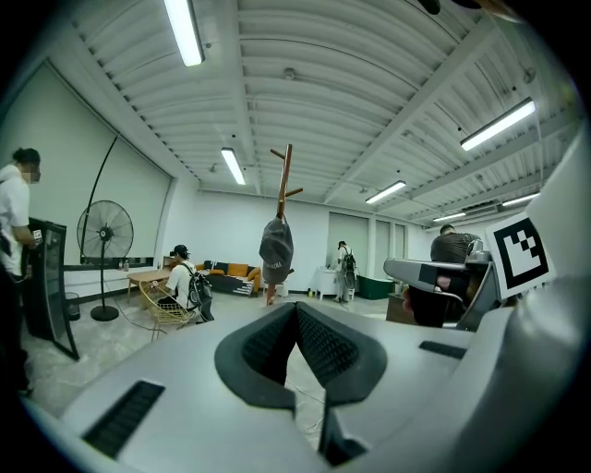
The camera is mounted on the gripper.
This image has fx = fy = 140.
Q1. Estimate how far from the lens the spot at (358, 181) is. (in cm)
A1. The spot at (358, 181) sits about 378.2 cm away.

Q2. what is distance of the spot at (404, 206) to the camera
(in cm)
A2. 470.6 cm from the camera.

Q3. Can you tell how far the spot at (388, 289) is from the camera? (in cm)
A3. 465.3 cm.

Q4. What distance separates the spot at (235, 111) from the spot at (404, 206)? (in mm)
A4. Somewhere around 6161 mm.

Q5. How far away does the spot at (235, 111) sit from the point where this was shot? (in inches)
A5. The spot at (235, 111) sits about 66.8 in away.

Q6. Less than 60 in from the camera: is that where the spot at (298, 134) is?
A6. no

